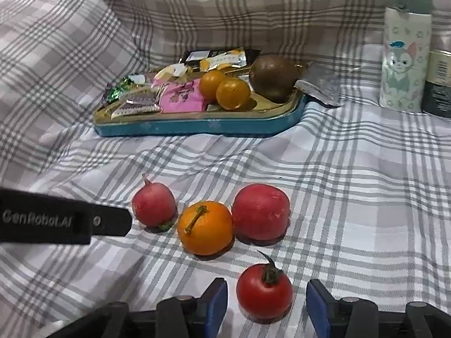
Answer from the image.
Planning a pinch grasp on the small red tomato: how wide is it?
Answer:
The span of the small red tomato from edge to edge is 1.4 inches.
